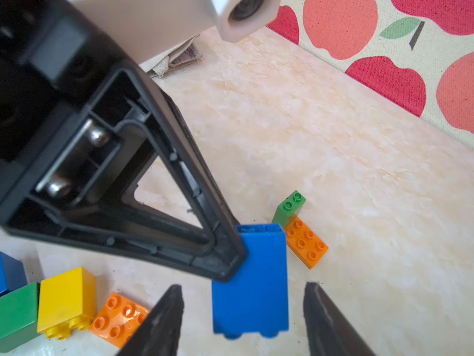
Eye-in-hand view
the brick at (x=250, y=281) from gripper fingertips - 0.012 m
